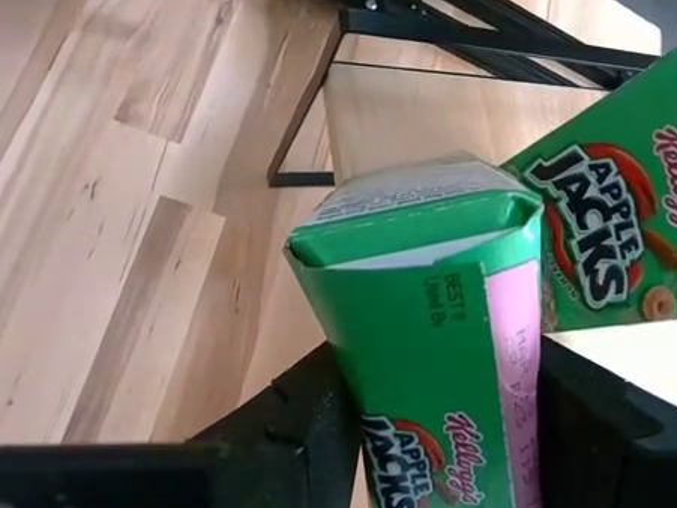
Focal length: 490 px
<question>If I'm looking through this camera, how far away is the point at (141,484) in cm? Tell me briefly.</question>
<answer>Depth: 4 cm.</answer>
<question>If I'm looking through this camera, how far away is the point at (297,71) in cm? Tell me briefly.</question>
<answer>Depth: 39 cm.</answer>
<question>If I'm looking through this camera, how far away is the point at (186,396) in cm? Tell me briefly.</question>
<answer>Depth: 31 cm.</answer>
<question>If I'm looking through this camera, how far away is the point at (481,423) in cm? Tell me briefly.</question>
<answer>Depth: 7 cm.</answer>
